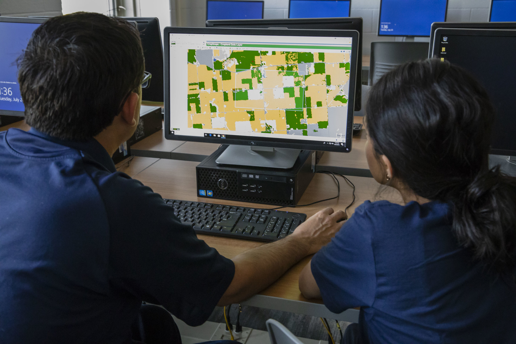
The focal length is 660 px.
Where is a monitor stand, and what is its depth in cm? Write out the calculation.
Location: (258, 157)
Edge pixels: (217, 158), (296, 158)
Size in pixels = 296 - 217 = 79 px
Actual size: about 20.9 cm
Depth = focal length * actual size / size in pixels = 660 * 20.9 / 79 = 174.6 cm
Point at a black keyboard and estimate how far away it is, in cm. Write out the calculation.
Location: (236, 220)
Edge pixels: (167, 204), (305, 219)
Size in pixels = sqrt((305 - 167)^2 + (219 - 204)^2) = 139 px
Actual size: about 33.0 cm
Depth = focal length * actual size / size in pixels = 660 * 33.0 / 139 = 156.7 cm
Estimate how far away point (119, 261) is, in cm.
118.5
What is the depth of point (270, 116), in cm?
168.5
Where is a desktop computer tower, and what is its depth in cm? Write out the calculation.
Location: (254, 180)
Edge pixels: (197, 180), (311, 179)
Size in pixels = sqrt((311 - 197)^2 + (180 - 179)^2) = 114 px
Actual size: about 29.1 cm
Depth = focal length * actual size / size in pixels = 660 * 29.1 / 114 = 168.5 cm
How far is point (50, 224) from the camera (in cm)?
115.7
